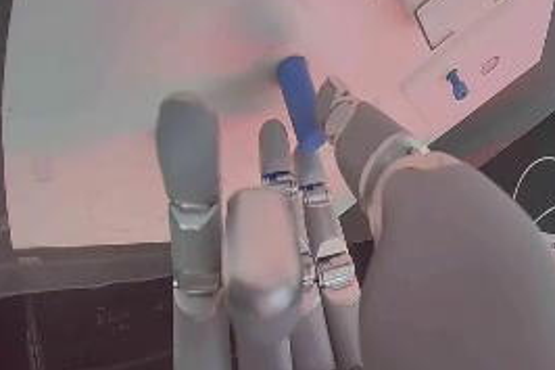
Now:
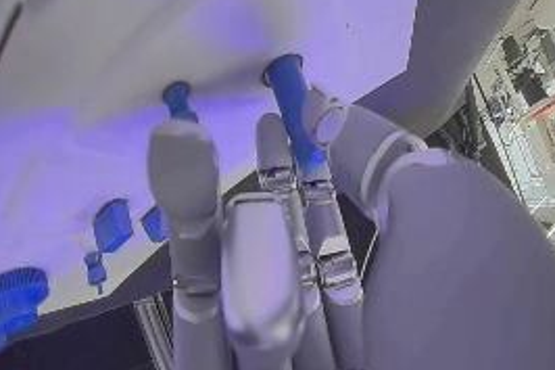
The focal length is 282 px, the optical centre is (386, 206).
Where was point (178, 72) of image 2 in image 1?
[453, 63]
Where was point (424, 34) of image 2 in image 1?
[552, 37]
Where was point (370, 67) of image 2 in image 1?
[522, 60]
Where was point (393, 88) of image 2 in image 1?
[532, 73]
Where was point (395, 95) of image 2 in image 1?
[532, 78]
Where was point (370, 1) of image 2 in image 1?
[529, 25]
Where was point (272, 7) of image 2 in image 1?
[493, 34]
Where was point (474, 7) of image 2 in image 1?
out of view
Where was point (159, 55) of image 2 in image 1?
[451, 54]
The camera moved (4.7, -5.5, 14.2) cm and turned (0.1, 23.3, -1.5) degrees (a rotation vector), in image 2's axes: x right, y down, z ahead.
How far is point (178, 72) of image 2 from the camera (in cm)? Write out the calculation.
Match in image 1: (453, 63)
Lens distortion: too large to triangulate
Depth by eye ≈ 8.8 cm
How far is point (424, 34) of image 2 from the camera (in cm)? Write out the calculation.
Match in image 1: (552, 37)
Lens distortion: too large to triangulate
Depth by eye ≈ 19.7 cm
